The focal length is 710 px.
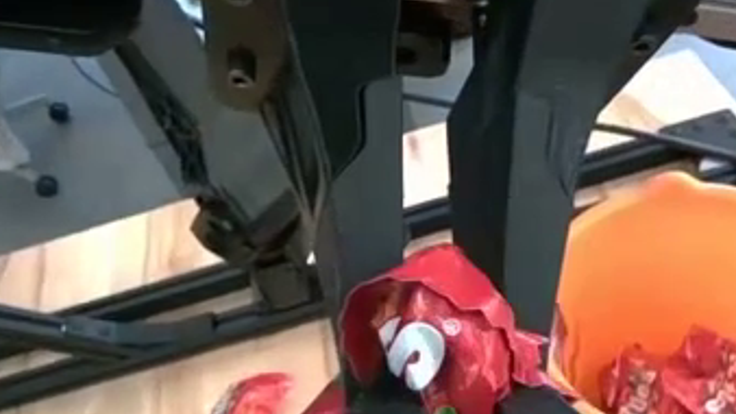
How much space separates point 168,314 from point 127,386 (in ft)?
0.223

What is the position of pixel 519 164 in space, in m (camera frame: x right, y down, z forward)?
(0.023, -0.006, 0.109)

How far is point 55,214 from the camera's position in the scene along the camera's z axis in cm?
213.2

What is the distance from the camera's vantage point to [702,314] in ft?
1.391

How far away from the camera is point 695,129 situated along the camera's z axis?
57.4cm

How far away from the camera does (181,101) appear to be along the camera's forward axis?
0.437 meters

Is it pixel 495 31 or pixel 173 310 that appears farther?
pixel 173 310

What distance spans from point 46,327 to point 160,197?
1.583 m

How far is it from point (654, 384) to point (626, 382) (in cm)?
1.8

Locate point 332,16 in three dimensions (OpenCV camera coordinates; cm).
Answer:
(-0.5, -2.8, 10.8)

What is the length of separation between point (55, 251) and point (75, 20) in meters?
0.614

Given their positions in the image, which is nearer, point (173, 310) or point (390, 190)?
point (390, 190)

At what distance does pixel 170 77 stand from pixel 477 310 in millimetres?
369

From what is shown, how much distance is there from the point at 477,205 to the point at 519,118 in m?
0.018

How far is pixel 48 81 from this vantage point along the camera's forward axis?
2.688 m

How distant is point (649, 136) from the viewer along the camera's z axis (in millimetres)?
578

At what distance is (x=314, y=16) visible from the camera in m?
0.108

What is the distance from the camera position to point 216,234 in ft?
1.610

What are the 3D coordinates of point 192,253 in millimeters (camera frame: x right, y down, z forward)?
(-159, 43, 652)

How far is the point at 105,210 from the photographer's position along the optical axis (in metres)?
2.092

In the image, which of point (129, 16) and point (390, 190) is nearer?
point (390, 190)

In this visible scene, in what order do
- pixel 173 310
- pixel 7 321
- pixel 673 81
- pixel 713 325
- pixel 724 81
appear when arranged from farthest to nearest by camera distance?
pixel 724 81 → pixel 673 81 → pixel 173 310 → pixel 7 321 → pixel 713 325

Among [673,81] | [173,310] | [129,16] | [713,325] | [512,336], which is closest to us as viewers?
[512,336]
